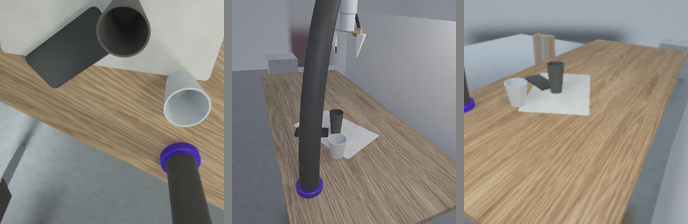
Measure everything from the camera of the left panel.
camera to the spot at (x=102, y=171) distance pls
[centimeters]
201
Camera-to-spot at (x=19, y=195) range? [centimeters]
223
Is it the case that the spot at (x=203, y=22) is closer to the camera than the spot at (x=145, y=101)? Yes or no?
Yes.
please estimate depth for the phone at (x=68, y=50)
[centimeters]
47
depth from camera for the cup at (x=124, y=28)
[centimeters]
42
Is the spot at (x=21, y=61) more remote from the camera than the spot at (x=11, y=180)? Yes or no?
No.
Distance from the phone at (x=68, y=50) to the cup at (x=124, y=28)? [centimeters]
11
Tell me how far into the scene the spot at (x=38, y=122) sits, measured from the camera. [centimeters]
179
